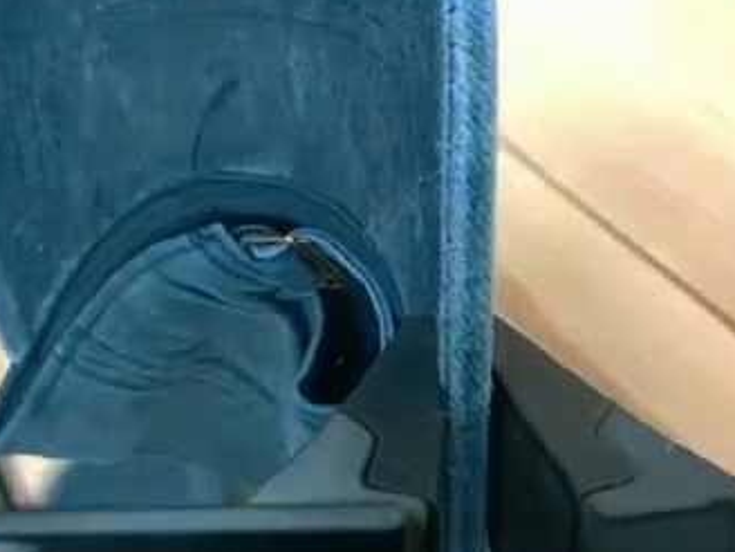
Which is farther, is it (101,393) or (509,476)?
(101,393)

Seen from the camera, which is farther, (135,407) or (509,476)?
(135,407)

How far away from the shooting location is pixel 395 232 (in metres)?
0.16

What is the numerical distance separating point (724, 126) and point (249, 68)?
0.14m

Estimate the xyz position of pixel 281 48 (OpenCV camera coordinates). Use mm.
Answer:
(-19, -52, 163)

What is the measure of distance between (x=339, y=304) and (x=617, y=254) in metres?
0.10

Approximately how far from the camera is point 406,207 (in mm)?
160

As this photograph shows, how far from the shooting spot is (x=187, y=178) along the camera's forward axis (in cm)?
18.1

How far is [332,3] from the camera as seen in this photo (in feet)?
0.50

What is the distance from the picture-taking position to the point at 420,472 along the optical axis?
6.3 cm

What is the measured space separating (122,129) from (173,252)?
32 millimetres

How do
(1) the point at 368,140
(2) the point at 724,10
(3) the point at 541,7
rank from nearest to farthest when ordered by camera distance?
(1) the point at 368,140, (2) the point at 724,10, (3) the point at 541,7

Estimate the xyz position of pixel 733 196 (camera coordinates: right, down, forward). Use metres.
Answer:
(0.104, -0.023, 0.201)

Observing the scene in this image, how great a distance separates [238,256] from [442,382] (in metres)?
0.11

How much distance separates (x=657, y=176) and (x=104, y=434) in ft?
0.56

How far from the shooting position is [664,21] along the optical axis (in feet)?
0.70

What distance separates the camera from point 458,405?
0.268 feet

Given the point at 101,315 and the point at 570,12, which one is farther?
the point at 570,12

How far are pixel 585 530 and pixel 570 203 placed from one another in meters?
0.19

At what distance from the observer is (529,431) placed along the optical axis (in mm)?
74

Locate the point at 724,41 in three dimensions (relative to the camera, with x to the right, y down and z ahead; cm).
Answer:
(10.4, -6.8, 20.2)

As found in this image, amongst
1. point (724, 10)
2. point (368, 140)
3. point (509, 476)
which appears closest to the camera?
point (509, 476)

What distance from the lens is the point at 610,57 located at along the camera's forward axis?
22.6cm
